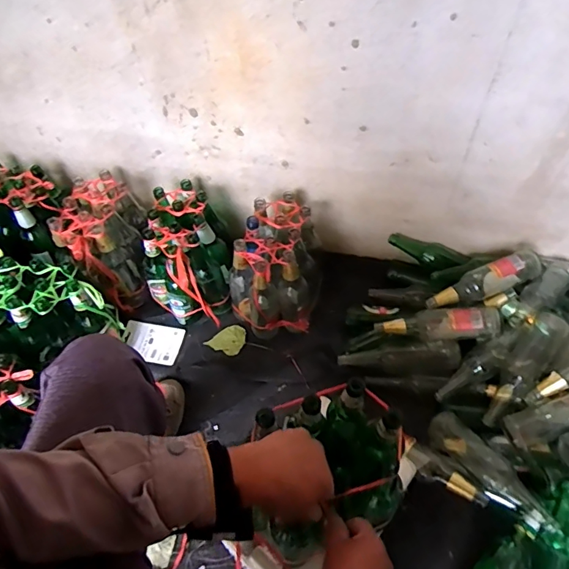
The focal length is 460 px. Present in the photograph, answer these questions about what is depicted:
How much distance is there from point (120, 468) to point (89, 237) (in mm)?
751

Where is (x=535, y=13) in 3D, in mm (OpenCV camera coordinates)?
(397, -430, 735)

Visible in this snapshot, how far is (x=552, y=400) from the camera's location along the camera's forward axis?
89.9 centimetres

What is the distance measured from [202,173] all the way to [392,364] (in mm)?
646

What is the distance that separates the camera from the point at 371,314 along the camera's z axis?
1.126 m

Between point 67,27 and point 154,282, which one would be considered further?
point 154,282

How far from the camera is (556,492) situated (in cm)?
84.0

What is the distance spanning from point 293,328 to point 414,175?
1.476 ft

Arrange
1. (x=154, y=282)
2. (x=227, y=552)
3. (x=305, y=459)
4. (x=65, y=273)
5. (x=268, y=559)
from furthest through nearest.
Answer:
1. (x=154, y=282)
2. (x=65, y=273)
3. (x=227, y=552)
4. (x=268, y=559)
5. (x=305, y=459)

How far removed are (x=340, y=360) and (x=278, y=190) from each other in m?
0.443

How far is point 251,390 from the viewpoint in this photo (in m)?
1.076

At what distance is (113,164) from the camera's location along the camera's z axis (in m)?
1.181

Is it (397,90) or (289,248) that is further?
(289,248)

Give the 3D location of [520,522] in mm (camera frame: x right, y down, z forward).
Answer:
(423, 428, 832)

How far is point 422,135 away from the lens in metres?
0.952

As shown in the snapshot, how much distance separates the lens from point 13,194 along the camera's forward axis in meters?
1.118

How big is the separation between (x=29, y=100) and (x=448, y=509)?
128.1 cm

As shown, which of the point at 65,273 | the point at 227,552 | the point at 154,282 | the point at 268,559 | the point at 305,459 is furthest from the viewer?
the point at 154,282

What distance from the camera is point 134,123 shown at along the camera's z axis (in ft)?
3.501

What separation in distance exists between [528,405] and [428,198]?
0.487 meters

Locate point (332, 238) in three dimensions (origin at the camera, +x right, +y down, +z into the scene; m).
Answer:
(0.127, -0.123, 1.229)

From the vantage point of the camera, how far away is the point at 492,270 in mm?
1037

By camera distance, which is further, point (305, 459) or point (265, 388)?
point (265, 388)
